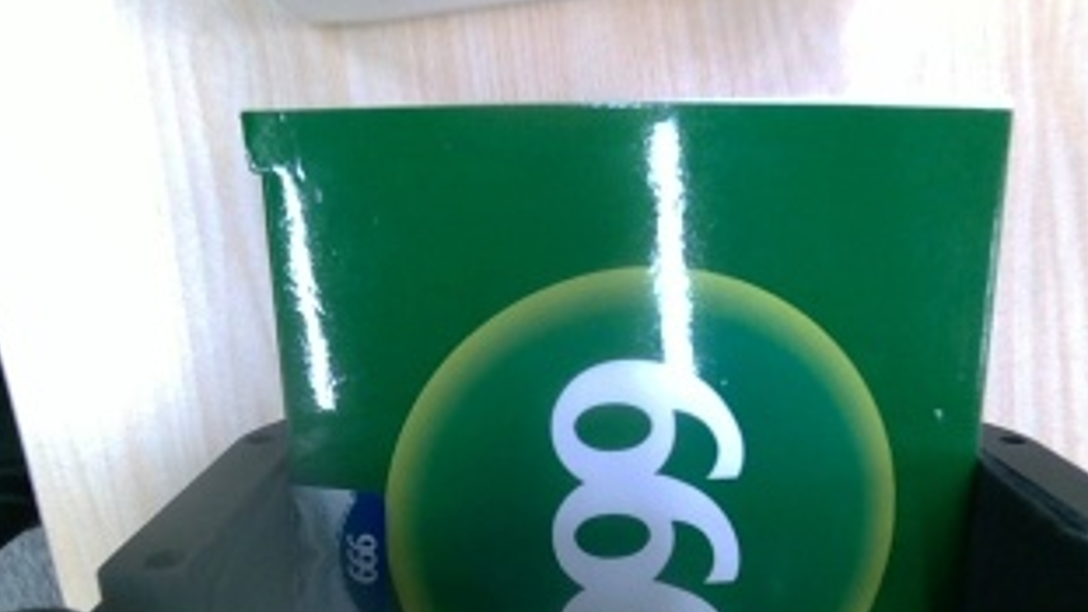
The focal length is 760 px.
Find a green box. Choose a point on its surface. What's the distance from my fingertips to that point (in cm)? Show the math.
Where the fingertips would meet: at (618, 452), depth ≈ 11.2 cm
Green box: at (634, 302), depth ≈ 7.6 cm
Ahead = object depth − fingertip depth = 7.6 − 11.2 = -3.6 cm
Right of the fingertips ≈ -0.1 cm
Down from the fingertips ≈ -1.7 cm
Distance = √(ahead² + right² + down²) = √((-3.6)² + (-0.1)² + (-1.7)²) = 4.0 cm
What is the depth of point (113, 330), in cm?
20.8
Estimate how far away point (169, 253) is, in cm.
20.4
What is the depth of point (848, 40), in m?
0.193
